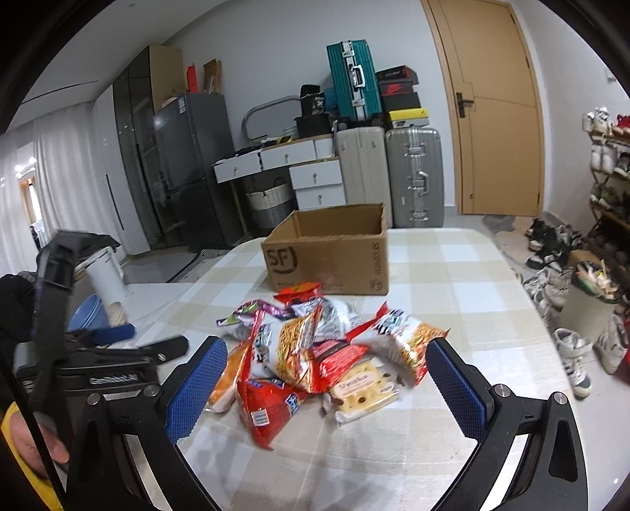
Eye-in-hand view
<question>For this image, determine the depth of the pale cheese-patterned cracker pack located at (362,389). Measure in centimeters. Just the number.</question>
<answer>24.0</answer>
<question>Tell me how far it is between the open cardboard box located at (331,252) and the red packet located at (264,405). Measure in centimeters. Just the number.</question>
<answer>26.6</answer>
<question>Would the red packet located at (264,405) be farther from the viewpoint than the checked table located at (453,275)? (yes/no)</question>
<answer>No.</answer>
<question>Give the 3D distance separating the pale cheese-patterned cracker pack located at (362,389) and the checked table located at (453,275). Measure in centimeters. Just the number.</question>
<answer>29.6</answer>
<question>What is the depth value of the open cardboard box located at (331,252) (centimeters)? Just the number.</question>
<answer>40.6</answer>
